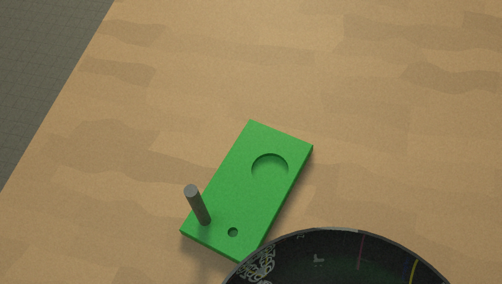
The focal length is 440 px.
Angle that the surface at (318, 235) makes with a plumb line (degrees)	14
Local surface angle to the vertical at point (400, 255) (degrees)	15
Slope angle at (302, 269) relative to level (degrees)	45
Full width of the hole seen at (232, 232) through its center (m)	0.006
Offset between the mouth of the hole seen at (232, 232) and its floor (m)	0.005
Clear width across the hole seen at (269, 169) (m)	0.025
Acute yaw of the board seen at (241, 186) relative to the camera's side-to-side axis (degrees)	61
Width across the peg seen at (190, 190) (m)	0.008
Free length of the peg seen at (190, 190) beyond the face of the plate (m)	0.045
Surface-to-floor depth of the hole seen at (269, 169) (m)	0.004
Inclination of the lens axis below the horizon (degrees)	59
